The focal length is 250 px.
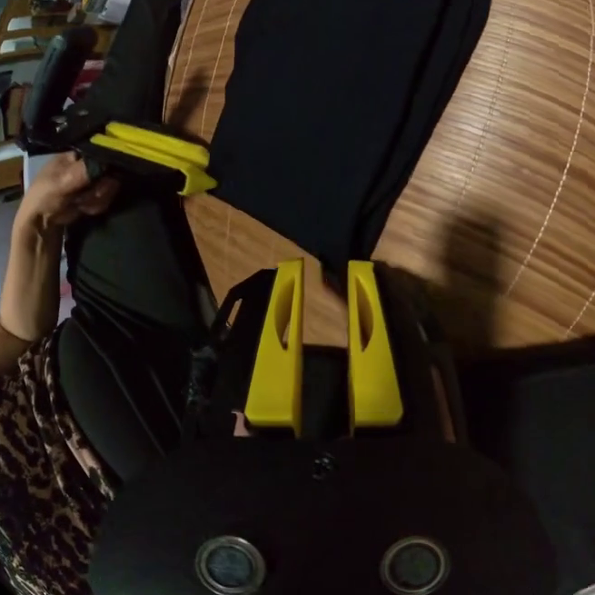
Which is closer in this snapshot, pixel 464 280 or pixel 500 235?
pixel 500 235

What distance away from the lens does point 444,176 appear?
13.3 cm

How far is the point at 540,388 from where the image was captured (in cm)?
11.4

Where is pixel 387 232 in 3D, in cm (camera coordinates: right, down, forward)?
(6.5, -4.7, 17.1)

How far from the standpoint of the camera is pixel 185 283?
33.8 centimetres

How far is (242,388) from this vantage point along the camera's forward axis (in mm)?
71

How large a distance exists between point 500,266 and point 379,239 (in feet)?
0.293

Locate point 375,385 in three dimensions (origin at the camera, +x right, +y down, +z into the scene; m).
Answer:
(0.022, 0.025, 0.068)

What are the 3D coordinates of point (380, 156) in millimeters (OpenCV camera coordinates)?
(53, -93, 145)

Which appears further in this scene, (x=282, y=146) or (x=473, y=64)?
(x=282, y=146)

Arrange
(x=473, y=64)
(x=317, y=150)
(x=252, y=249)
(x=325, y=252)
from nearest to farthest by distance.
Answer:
(x=473, y=64) → (x=317, y=150) → (x=325, y=252) → (x=252, y=249)

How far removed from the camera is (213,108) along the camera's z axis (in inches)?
8.92

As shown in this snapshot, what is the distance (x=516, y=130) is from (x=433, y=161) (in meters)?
0.059

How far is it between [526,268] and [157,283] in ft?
1.269

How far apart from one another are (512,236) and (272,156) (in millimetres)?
192

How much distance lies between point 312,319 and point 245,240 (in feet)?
0.365

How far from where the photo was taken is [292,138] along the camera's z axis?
0.175 metres

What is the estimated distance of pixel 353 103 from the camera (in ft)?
0.447

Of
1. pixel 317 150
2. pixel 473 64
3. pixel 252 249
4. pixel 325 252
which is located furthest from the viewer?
pixel 252 249

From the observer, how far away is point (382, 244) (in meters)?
0.177

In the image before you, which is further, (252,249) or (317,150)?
(252,249)

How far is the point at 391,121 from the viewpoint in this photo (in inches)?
5.11

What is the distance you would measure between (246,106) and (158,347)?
11.27 inches
